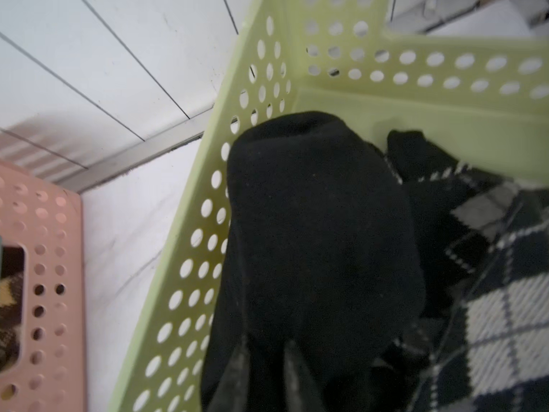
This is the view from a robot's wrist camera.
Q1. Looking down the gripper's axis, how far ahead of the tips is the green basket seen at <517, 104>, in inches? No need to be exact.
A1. 4 inches

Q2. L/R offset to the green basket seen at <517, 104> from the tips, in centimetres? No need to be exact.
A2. Right 15 centimetres

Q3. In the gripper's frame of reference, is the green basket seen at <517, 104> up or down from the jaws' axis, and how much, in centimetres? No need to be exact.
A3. Up 8 centimetres

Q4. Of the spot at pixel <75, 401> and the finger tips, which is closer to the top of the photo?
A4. The finger tips

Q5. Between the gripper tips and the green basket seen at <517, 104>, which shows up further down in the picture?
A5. The gripper tips

